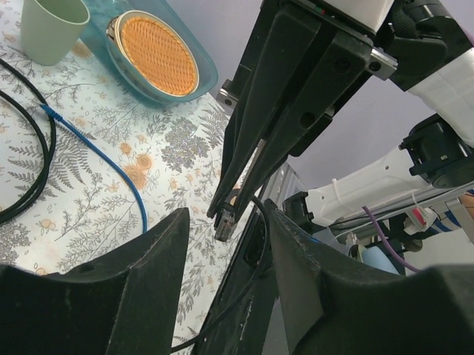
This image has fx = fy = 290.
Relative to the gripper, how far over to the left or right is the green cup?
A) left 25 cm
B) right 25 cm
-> A
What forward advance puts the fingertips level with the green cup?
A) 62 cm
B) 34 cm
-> B
